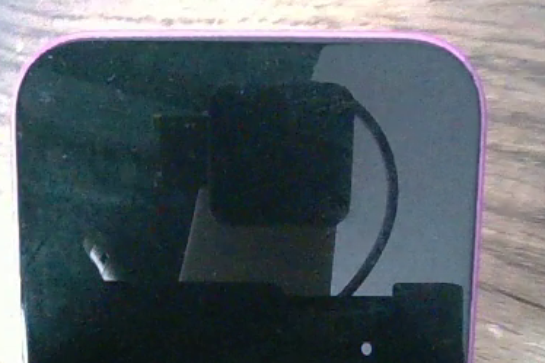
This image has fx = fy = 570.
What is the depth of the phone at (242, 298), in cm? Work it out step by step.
Real size: about 7.0 cm
Opposite edges: (22, 298), (474, 298)
Apparent size = 474 - 22 = 452 px
Distance = focal length * real size / apparent size = 570 * 7.0 / 452 = 8.8 cm
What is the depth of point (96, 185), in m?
0.09
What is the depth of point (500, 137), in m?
0.16
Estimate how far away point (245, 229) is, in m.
0.09
